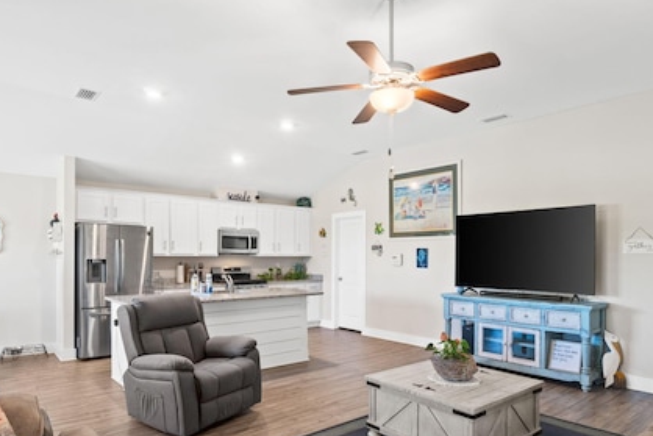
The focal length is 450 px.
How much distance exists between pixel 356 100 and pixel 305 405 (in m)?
3.09

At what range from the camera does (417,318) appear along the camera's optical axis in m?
6.17

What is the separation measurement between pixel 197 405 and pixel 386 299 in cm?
406

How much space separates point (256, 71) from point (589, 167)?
3.47 m

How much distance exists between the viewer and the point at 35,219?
5934 millimetres

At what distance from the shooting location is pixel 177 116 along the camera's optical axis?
5.18 meters

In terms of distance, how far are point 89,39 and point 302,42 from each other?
156cm

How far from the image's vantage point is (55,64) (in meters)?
3.85

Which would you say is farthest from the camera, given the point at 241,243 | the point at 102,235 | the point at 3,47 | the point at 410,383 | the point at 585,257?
the point at 241,243

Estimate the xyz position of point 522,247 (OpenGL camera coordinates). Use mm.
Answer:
(2152, -341, -4849)

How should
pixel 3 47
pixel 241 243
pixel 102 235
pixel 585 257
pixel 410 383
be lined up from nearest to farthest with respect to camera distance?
pixel 410 383
pixel 3 47
pixel 585 257
pixel 102 235
pixel 241 243

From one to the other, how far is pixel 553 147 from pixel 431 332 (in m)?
2.74

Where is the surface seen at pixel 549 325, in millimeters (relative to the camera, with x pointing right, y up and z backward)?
(2255, -1100, -4393)

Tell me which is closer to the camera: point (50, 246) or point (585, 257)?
point (585, 257)

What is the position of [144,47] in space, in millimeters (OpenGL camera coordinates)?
(-1394, 1288, -3593)

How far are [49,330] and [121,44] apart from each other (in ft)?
13.9

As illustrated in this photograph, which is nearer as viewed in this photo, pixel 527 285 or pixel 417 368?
pixel 417 368

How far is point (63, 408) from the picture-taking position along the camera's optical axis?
364 cm

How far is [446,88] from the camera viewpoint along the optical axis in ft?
14.0

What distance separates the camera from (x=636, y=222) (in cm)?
427

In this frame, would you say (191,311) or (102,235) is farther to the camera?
(102,235)

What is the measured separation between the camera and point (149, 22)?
3.22 m

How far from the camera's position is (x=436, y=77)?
2702mm
